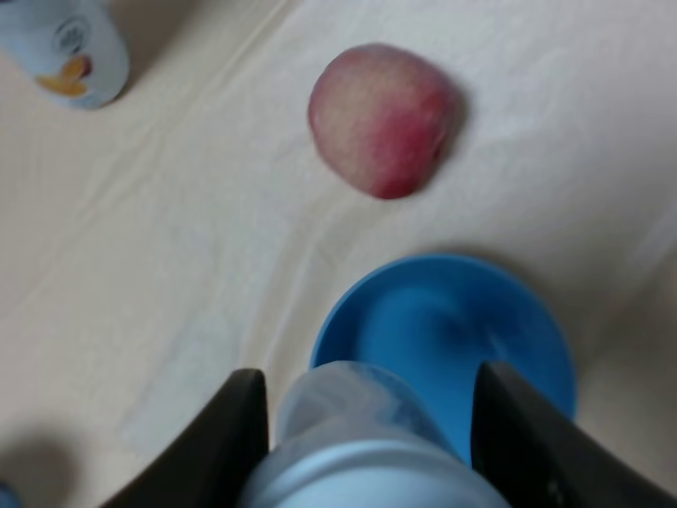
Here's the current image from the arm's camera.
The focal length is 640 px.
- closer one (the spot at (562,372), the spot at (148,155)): The spot at (562,372).
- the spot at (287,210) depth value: 0.329 metres.
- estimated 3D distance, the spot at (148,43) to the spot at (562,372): 0.262 metres.
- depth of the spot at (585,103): 0.345 metres.
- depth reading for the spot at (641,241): 0.333 metres.
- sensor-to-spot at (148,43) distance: 0.341 metres.
